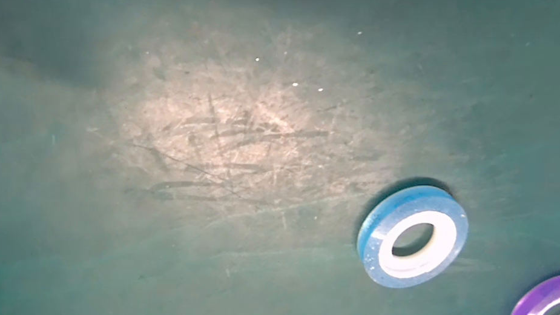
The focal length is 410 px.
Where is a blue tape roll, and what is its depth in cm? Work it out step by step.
Position in the image: (417, 205)
Opposite edges: (371, 277), (451, 197)
Size in the image = sqrt((451 - 371)^2 + (277 - 197)^2) = 113 px
Real size ≈ 5.4 cm
Depth = focal length * real size / size in the image = 410 * 5.4 / 113 = 19.6 cm
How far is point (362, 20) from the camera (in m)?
0.150
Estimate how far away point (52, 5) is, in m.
0.130
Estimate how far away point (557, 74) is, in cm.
17.8
